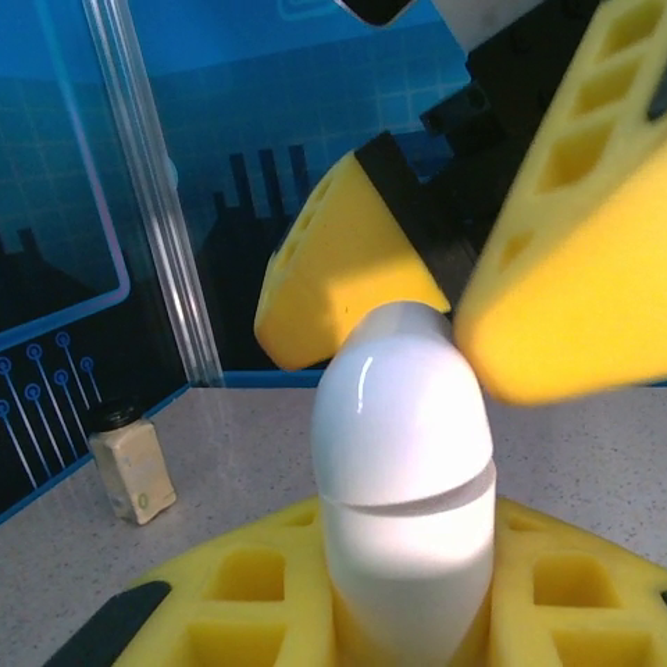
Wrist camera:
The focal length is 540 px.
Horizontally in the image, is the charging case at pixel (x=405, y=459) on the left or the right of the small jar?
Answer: right
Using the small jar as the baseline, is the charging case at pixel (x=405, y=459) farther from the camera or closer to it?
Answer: closer
